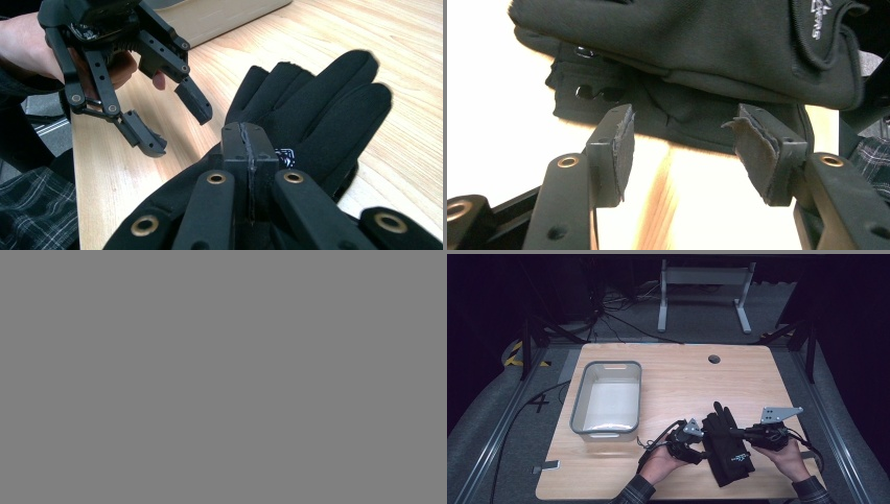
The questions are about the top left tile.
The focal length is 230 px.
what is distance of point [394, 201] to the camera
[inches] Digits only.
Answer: 6.9
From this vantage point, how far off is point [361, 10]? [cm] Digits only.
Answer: 34.7
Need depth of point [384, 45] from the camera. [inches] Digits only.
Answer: 11.4
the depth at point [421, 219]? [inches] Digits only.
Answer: 6.5
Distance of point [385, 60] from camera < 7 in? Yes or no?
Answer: No
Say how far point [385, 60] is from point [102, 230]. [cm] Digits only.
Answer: 35.5
